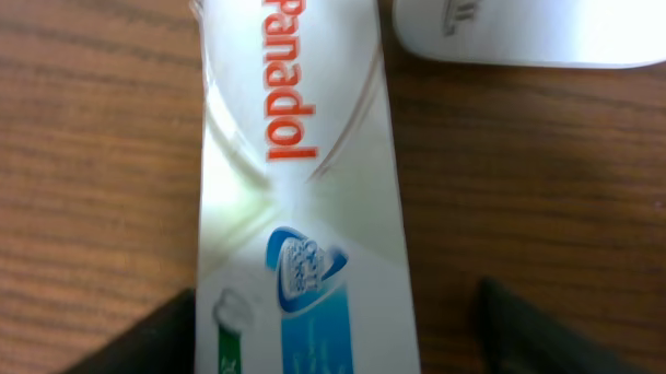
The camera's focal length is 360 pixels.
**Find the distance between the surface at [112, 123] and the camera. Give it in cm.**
12.0 cm

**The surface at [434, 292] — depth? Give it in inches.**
4.0 in

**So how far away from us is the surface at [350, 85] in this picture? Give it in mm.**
86 mm

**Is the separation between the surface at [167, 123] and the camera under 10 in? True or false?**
true

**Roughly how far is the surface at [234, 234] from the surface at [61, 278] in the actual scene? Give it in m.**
0.073 m

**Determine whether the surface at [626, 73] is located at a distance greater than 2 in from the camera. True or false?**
true

